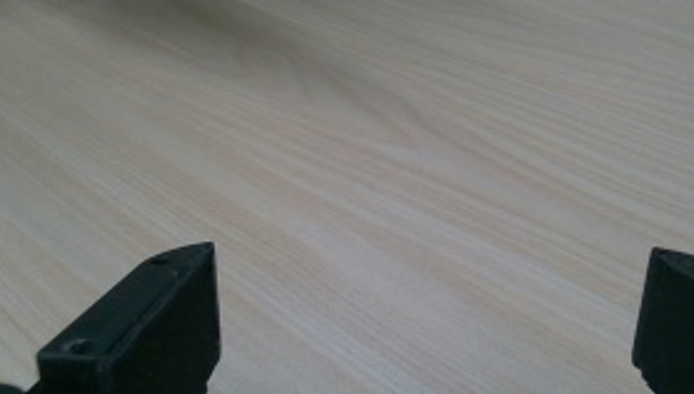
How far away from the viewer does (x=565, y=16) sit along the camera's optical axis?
1.101 feet

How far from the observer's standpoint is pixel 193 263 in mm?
87

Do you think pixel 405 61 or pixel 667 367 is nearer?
pixel 667 367

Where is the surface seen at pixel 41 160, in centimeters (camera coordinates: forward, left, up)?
(23.1, 12.6, 1.5)

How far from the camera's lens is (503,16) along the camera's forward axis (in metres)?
0.334

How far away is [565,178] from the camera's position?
22.7 cm

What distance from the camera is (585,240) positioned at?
201 millimetres

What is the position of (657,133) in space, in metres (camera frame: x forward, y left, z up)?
(0.250, -0.147, 0.030)

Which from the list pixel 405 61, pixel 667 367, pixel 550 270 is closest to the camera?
pixel 667 367

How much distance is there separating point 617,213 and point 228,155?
16.2 centimetres

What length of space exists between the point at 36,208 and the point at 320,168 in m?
0.110

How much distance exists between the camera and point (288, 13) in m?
0.331

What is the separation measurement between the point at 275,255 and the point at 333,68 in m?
0.127

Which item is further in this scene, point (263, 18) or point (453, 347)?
point (263, 18)

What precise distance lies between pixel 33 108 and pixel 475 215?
20.6 centimetres

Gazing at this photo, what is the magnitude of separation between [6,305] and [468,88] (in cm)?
21.7

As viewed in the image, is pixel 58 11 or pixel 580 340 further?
pixel 58 11

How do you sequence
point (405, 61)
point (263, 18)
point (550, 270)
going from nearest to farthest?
point (550, 270), point (405, 61), point (263, 18)

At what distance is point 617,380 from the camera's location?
0.159 meters

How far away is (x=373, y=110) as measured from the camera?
26.0 centimetres

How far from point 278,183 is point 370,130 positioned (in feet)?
0.171

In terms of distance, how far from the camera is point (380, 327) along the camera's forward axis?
6.81 inches

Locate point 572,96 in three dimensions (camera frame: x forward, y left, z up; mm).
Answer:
(272, -114, 51)
